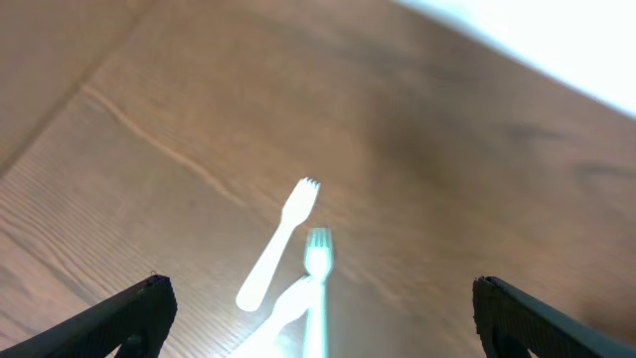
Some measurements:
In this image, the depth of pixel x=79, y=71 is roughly 439 millimeters.
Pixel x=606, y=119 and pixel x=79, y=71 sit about 688 millimeters from each other.
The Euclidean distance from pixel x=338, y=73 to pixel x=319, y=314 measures 296 millimeters.
